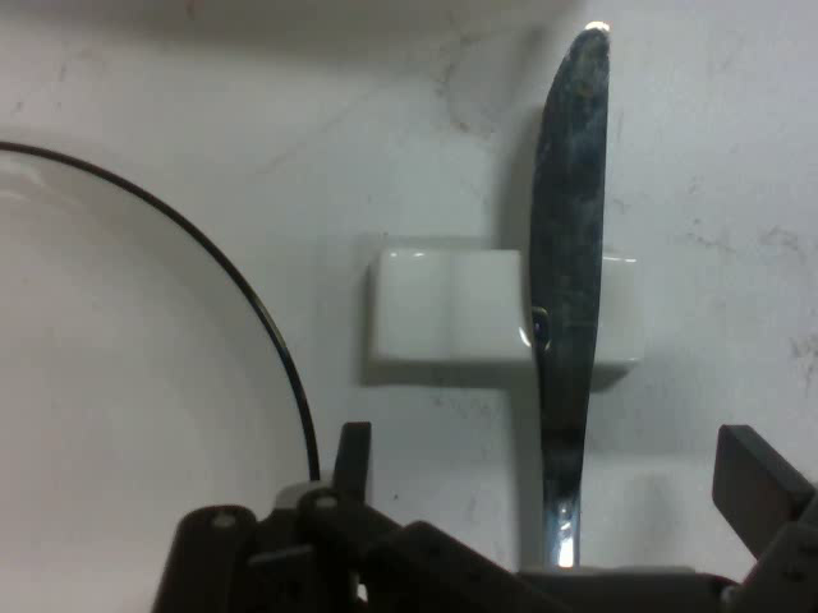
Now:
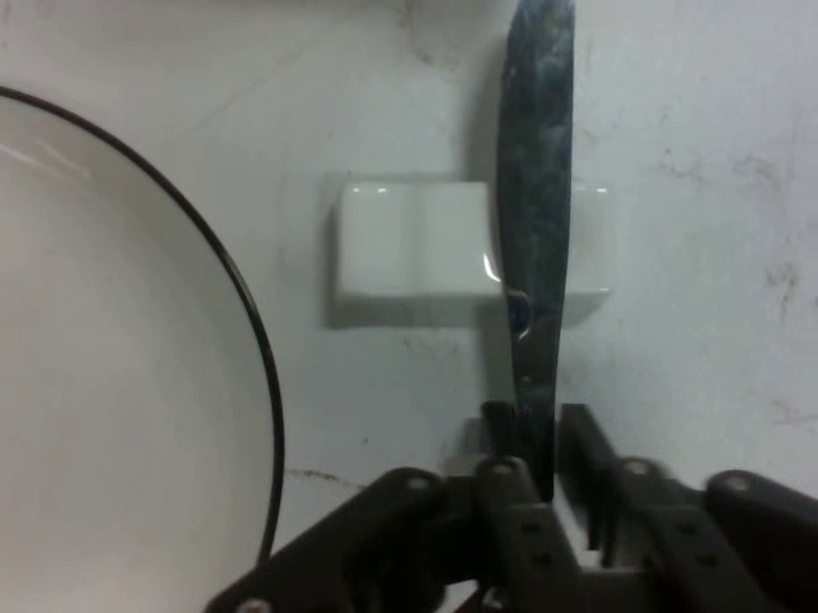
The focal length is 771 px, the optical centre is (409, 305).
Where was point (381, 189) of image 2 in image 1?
[418, 254]
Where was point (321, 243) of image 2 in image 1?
[357, 302]
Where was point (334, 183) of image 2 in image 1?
[371, 244]
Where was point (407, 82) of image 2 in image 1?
[443, 149]
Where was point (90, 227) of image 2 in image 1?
[137, 283]
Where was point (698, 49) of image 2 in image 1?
[728, 122]
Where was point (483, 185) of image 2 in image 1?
[516, 254]
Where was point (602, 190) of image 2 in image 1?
[631, 260]
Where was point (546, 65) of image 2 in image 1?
[579, 141]
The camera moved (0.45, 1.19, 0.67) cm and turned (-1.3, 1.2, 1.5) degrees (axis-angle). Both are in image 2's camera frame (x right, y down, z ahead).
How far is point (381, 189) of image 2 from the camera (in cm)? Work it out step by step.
Same point in image 1: (418, 254)
Lens distortion: small
Corrected for the turn = (418, 254) rotated by (1.3, -1.2, -1.5) degrees = (400, 236)
Shift in y = 236 - 189 = 47 px
Pixels from centre = 236 - 305 = -69 px
Depth = (focal length · move down - pixels from centre · move ahead) / shift = (771 · 1.19 - (-69) · 0.67) / 47 = (917.49 - (-46.23)) / 47 = 963.72 / 47 = 20.5 cm
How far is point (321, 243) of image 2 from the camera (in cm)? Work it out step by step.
Same point in image 1: (357, 302)
Lens distortion: small
Corrected for the turn = (357, 302) rotated by (1.3, -1.2, -1.5) degrees = (340, 286)
Shift in y = 286 - 243 = 43 px
Pixels from centre = 286 - 305 = -19 px
Depth = (focal length · move down - pixels from centre · move ahead) / shift = (771 · 1.19 - (-19) · 0.67) / 43 = (917.49 - (-12.73)) / 43 = 930.22 / 43 = 21.6 cm
